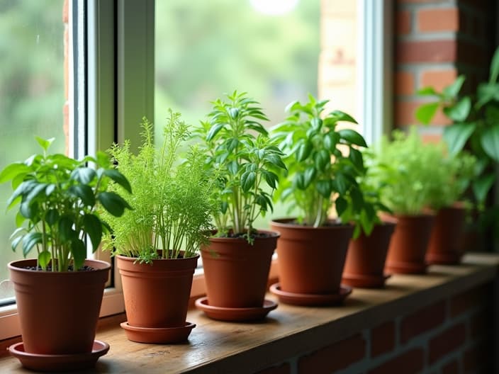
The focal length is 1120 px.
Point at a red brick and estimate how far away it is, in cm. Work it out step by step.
Pixel: (334, 356)
Edge pixels: (298, 370), (365, 345)
Size in the image = √((365 - 298)² + (370 - 345)²) = 72 px
Actual size ≈ 12.6 cm
Depth = focal length · actual size / size in the image = 1120 · 12.6 / 72 = 196.0 cm
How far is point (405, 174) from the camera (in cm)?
235.1
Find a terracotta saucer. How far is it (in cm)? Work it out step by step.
Pixel: (59, 359)
Edge pixels: (9, 353), (107, 352)
Size in the image = √((107 - 9)² + (353 - 352)²) = 98 px
Actual size ≈ 13.4 cm
Depth = focal length · actual size / size in the image = 1120 · 13.4 / 98 = 153.1 cm
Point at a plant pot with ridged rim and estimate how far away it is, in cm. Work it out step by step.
Pixel: (159, 233)
Edge pixels: (153, 341), (170, 110)
Size in the image = √((170 - 153)² + (341 - 110)²) = 232 px
Actual size ≈ 34.8 cm
Depth = focal length · actual size / size in the image = 1120 · 34.8 / 232 = 168.0 cm
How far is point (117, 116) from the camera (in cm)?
183.7
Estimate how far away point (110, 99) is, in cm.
182.8
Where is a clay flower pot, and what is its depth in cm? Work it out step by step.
Pixel: (58, 307)
Edge pixels: (56, 354), (60, 272)
Size in the image = √((60 - 56)² + (354 - 272)²) = 82 px
Actual size ≈ 11.2 cm
Depth = focal length · actual size / size in the image = 1120 · 11.2 / 82 = 153.0 cm
